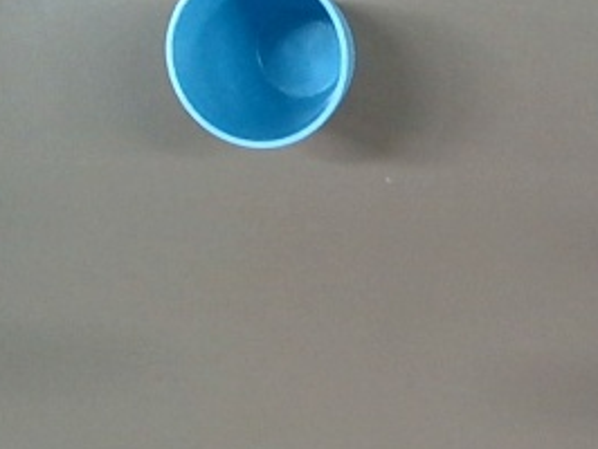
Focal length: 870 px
Prompt: For this image, determine the depth of the point at (x=41, y=84). In cm, please.
Response: 52.3 cm or so.

Prompt: Can you tell how far the point at (x=360, y=102) is from the camera (cm)?
Response: Around 49.3 cm.

Prompt: Of the two, the point at (x=551, y=117) and the point at (x=25, y=376), which is closest to the camera?
Response: The point at (x=551, y=117).

